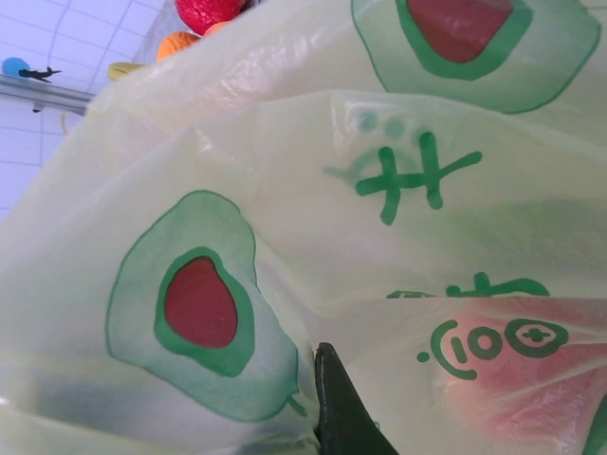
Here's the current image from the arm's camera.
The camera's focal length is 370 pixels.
Q1. What's the camera's distance to point (210, 27)? Use millimeters. A rough figure will do. Return JSON.
A1. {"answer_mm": 317}

Q2. Is point (563, 142) nearer to the camera than point (45, 50), or the other way round? Return JSON.
A2. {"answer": "point (563, 142)"}

Q3. distance between point (210, 27) and point (68, 108)? Use millimeters. A rough figure will do. Return JSON.
A3. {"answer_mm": 630}

Q4. How far from the camera would you say point (144, 45) is? Use millimeters. A rough figure will do. Return JSON.
A4. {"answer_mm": 620}

Q5. Tell me the distance between the camera and point (24, 116). Use millimeters. A rough figure will do. Return JSON.
A5. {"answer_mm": 734}

